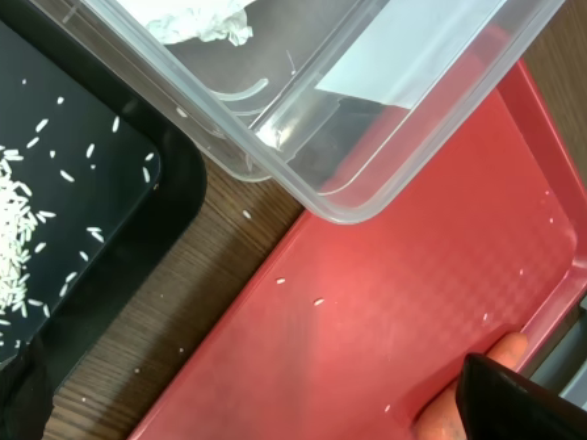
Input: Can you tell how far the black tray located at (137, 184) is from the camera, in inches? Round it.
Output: 8 inches.
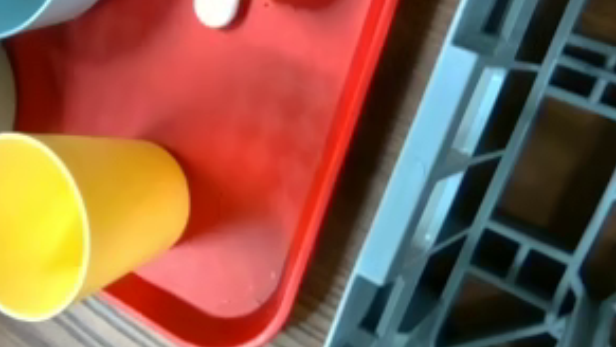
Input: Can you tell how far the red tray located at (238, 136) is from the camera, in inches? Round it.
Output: 12 inches.
